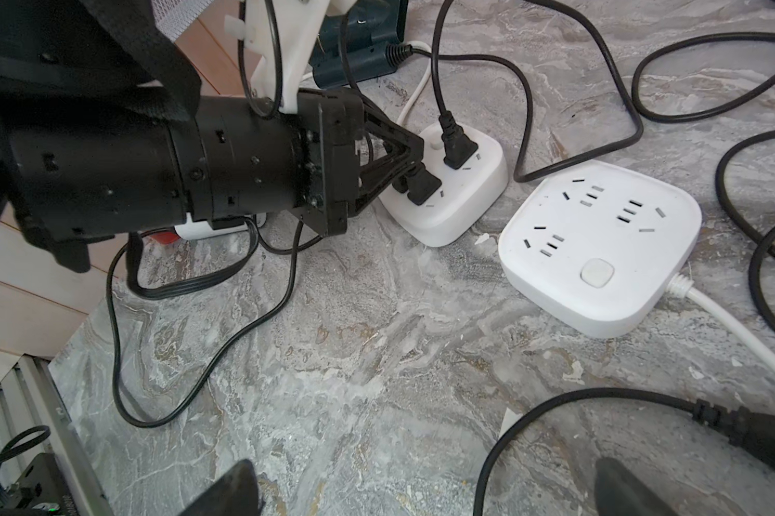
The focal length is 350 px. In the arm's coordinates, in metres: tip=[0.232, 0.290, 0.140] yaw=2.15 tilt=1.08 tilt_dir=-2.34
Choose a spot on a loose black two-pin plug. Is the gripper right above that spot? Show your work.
Loose black two-pin plug: pixel (760, 442)
Spot straight below the gripper: (519, 501)
Offset right in the image: about 0.112 m
Offset up in the image: about 0.020 m
Image right, in the arm's axes = (cos(yaw), sin(yaw)) = (cos(2.15), sin(2.15)) = (-0.547, 0.837)
Image up, in the arm's axes = (-sin(yaw), cos(yaw)) = (-0.837, -0.547)
Move = offset right * image right + offset up * image up = 0.112 * (-0.547, 0.837) + 0.020 * (-0.837, -0.547) = (-0.078, 0.083) m
Target = tip + move = (0.232, 0.290) + (-0.078, 0.083) = (0.154, 0.373) m
Length of the move = sqrt((-0.078)^2 + 0.083^2) = 0.114 m
Lined up (within 0.02 m)? 0.114 >= 0.02, so no
